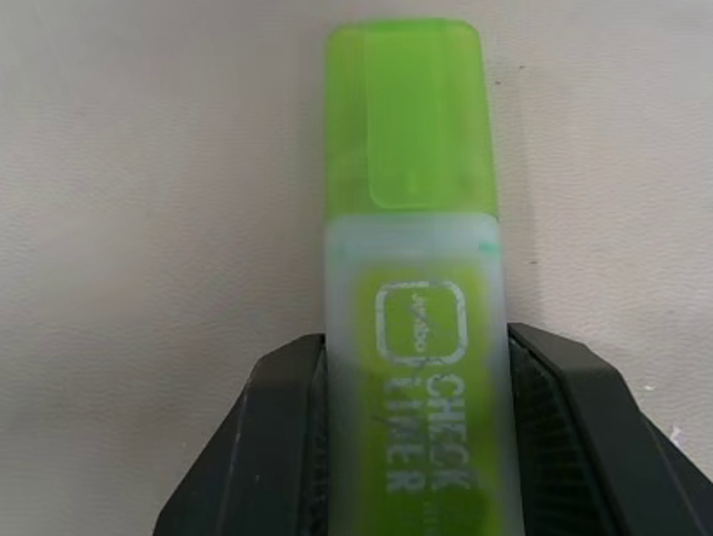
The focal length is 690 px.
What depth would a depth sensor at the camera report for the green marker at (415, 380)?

Around 8.3 cm.

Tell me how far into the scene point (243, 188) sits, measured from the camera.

Around 11.1 cm.

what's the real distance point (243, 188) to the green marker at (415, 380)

Around 4.6 cm.

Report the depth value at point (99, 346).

Around 10.2 cm.

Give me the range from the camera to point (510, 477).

Around 8.0 cm.

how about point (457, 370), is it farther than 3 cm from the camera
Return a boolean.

True

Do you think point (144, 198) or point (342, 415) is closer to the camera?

Point (342, 415).

